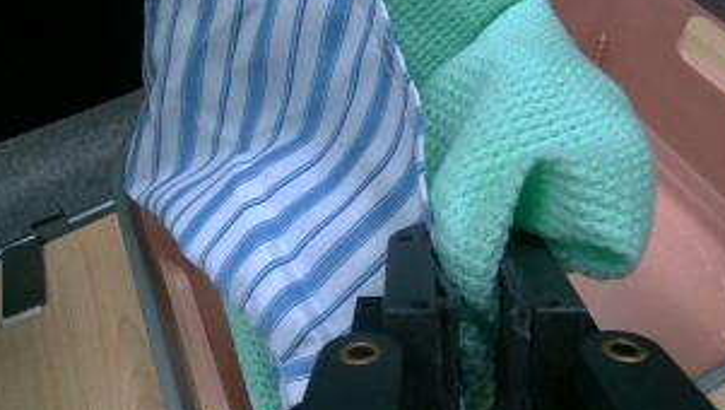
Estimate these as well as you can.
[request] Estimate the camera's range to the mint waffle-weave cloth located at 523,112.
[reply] That's 0.080 m.
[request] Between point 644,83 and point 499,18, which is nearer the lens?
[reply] Point 499,18 is nearer.
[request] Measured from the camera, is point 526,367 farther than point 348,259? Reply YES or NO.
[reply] NO.
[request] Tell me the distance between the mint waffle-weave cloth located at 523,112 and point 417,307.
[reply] approx 0.035 m
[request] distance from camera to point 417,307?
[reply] About 0.071 m.
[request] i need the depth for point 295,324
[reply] Depth: 0.098 m.
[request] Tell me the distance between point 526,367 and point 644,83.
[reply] Best guess: 0.259 m.
